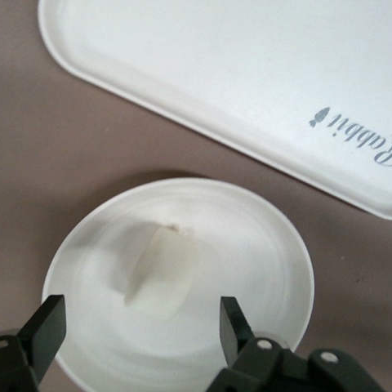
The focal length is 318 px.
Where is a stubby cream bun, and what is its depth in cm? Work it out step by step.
Location: (161, 272)
Edge pixels: (145, 313), (185, 233)
Apparent size = √((185 − 145)² + (313 − 233)²) = 89 px
Real size ≈ 6.1 cm
Depth = focal length × real size ÷ apparent size = 318 × 6.1 ÷ 89 = 21.8 cm
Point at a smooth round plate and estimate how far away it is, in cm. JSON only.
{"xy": [258, 245], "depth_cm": 23.8}
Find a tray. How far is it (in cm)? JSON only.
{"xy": [240, 73], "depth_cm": 20.6}
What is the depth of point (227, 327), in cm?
13.5
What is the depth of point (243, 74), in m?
0.207
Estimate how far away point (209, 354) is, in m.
0.265
